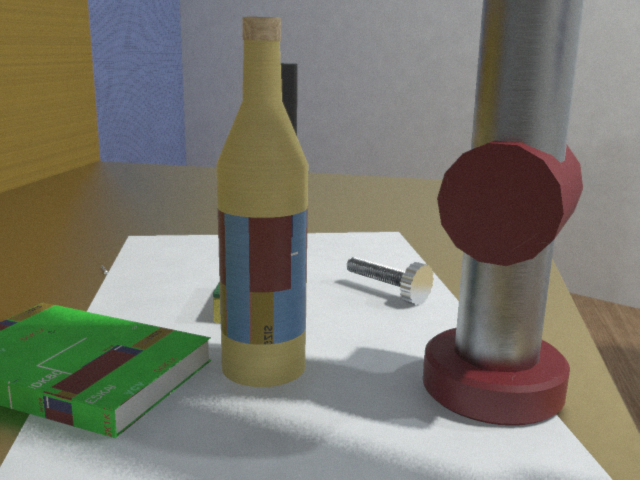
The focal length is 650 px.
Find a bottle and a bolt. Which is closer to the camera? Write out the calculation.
Bottle: at (262, 224), depth: about 51.5 cm
Bolt: at (408, 280), depth: about 72.0 cm
Compare the depths: 51.5 < 72.0
Closer: bottle
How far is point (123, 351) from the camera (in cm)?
56.3
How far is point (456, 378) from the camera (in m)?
0.512
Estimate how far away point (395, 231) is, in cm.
103.4
